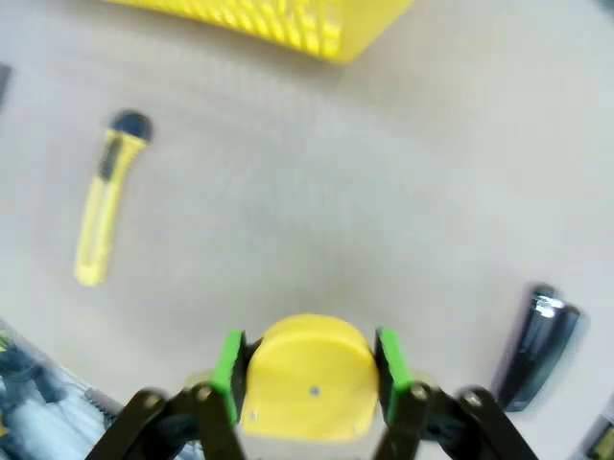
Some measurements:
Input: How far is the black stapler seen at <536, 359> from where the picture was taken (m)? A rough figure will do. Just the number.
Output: 0.23
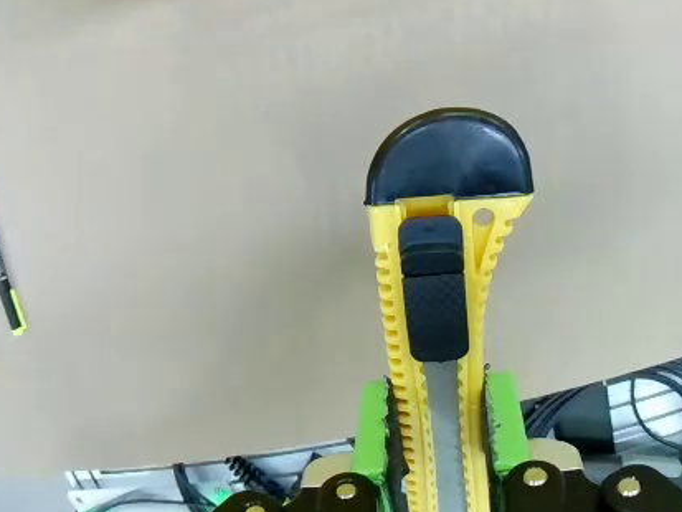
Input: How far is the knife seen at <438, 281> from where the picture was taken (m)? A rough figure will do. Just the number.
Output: 0.12
